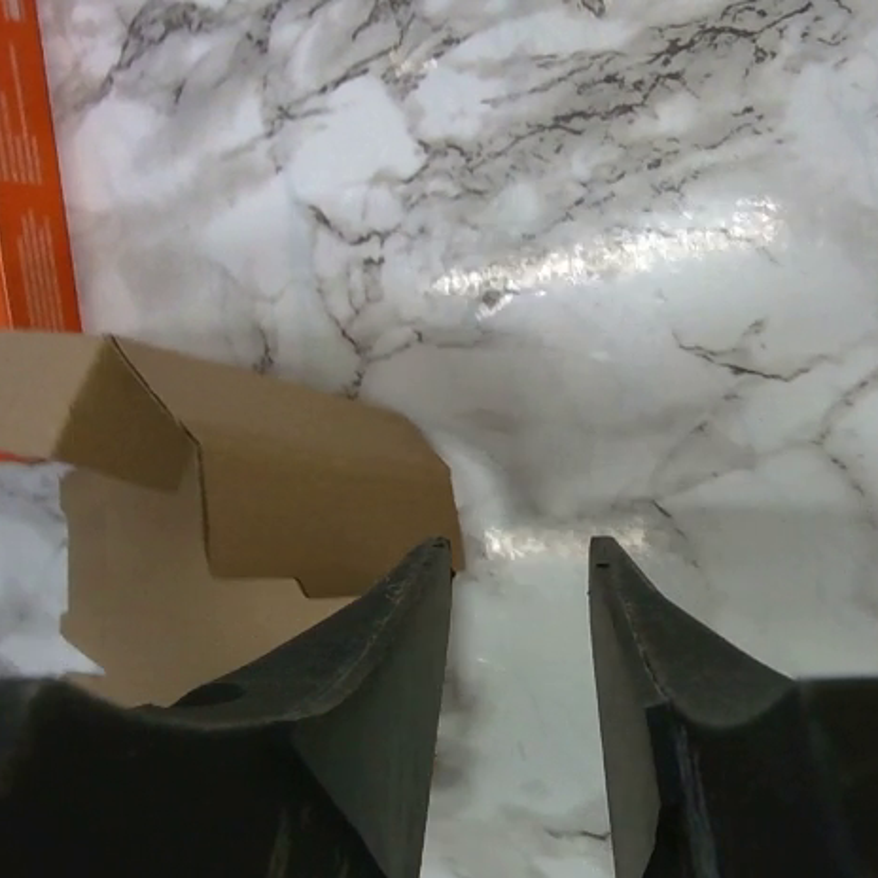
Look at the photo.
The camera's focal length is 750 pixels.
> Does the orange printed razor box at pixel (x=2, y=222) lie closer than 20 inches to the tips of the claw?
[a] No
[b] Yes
b
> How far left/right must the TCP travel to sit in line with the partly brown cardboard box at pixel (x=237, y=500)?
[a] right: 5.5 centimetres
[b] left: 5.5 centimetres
b
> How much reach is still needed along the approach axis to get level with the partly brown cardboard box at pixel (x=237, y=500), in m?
0.006 metres.
